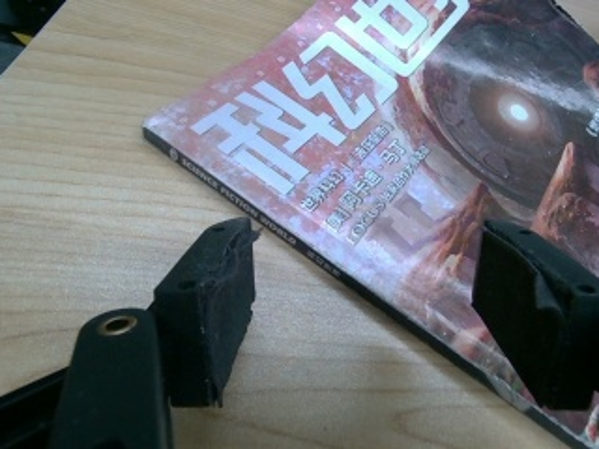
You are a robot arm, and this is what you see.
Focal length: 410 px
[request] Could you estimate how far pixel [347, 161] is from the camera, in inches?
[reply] 5.9 inches
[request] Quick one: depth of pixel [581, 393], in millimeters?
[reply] 68 millimeters
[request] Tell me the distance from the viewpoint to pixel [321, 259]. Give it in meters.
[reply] 0.127 meters
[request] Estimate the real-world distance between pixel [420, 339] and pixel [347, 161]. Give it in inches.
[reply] 2.6 inches
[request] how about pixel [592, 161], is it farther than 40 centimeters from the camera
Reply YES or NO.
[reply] NO
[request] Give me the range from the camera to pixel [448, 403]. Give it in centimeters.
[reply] 11.3 centimeters
